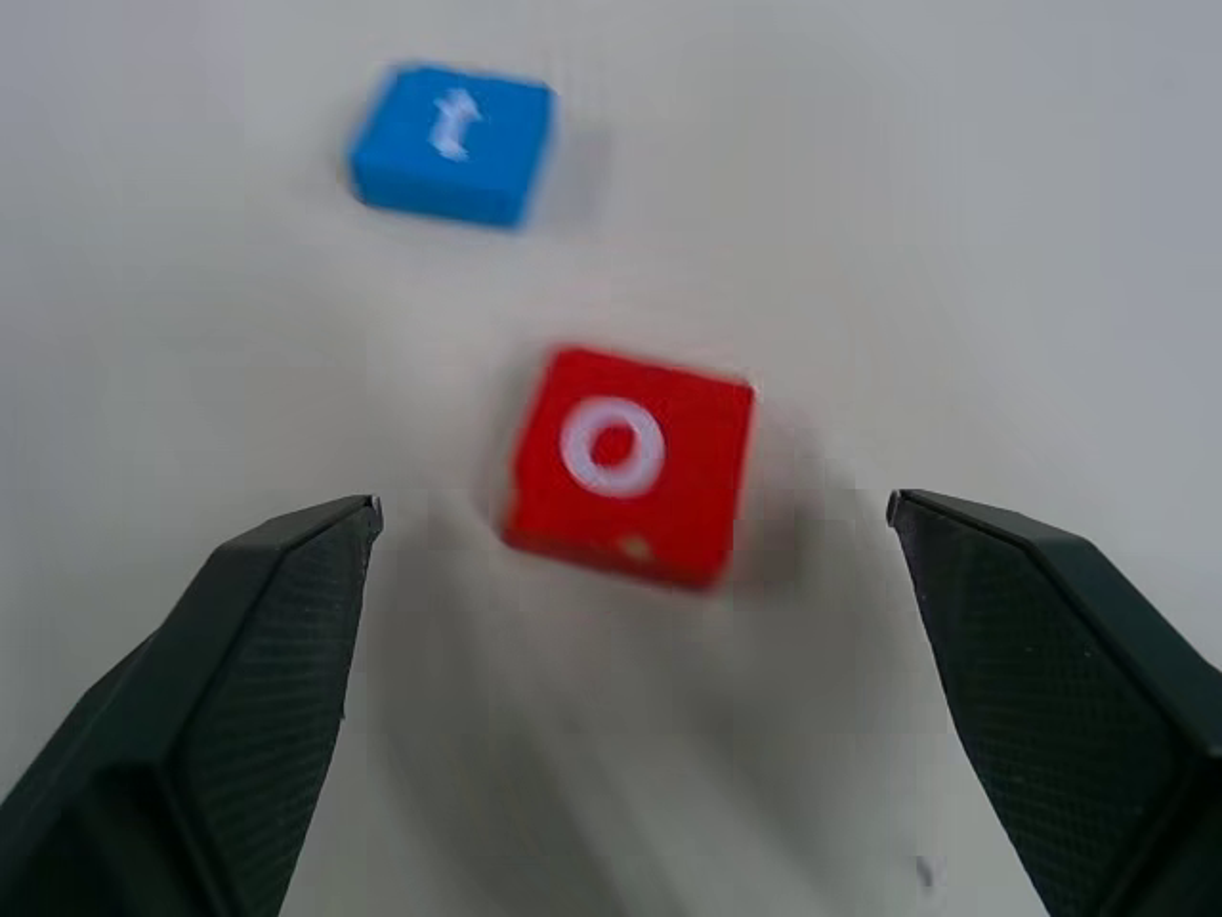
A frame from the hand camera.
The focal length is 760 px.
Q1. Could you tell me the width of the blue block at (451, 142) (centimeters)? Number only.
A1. 3.5

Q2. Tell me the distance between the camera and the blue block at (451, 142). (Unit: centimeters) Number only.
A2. 14.3

